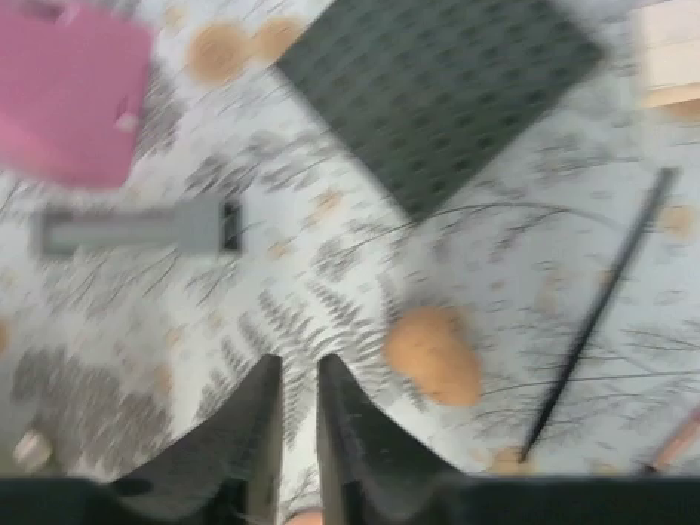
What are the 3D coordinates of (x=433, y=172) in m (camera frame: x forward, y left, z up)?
(0.344, -0.043, 0.047)

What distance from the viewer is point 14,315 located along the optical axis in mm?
427

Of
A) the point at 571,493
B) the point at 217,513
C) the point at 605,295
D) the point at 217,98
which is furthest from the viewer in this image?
the point at 217,98

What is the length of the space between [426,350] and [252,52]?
207 mm

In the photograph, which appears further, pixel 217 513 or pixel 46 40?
pixel 46 40

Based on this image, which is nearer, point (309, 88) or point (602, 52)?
point (602, 52)

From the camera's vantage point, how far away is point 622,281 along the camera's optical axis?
32.6 centimetres

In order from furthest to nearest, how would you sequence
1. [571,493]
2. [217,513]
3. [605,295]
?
[605,295] → [217,513] → [571,493]

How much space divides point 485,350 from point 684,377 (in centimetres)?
9.3

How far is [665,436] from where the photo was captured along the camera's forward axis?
1.040 feet

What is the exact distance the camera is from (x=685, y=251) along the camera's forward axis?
0.320m

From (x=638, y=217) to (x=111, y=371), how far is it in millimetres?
319

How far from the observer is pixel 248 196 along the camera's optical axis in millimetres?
383

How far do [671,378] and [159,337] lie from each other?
0.285m

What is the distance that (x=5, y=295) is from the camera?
0.430m

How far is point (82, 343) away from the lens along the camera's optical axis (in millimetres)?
410

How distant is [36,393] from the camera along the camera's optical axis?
419 millimetres

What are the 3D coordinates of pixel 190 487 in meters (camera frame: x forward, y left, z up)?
(0.072, 0.018, -0.026)

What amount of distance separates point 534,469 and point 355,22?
10.18 inches

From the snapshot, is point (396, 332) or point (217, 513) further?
point (396, 332)

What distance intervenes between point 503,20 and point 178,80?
0.642 feet

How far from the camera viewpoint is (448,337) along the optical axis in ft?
1.057

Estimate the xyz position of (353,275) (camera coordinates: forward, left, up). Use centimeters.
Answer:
(36.3, -0.1, -0.7)
